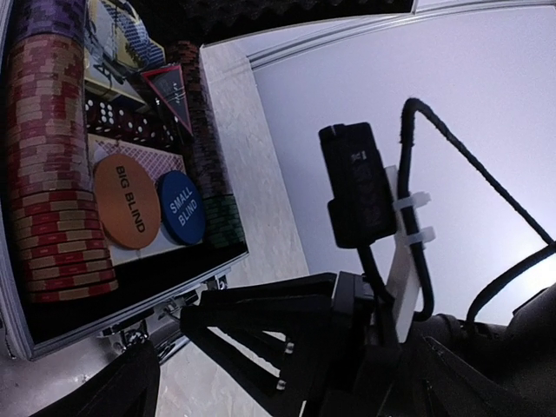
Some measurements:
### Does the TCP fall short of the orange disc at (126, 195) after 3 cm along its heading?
yes

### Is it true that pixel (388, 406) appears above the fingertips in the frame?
no

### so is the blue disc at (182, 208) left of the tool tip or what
yes

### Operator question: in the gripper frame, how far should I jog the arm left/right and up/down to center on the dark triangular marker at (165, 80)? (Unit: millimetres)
left by 79 mm; up by 83 mm

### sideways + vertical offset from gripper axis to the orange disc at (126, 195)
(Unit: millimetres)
left by 74 mm; up by 34 mm

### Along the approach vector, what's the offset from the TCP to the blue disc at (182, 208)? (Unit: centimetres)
9.9 cm

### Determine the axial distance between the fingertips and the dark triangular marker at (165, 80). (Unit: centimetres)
14.7 cm

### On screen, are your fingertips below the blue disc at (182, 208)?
yes

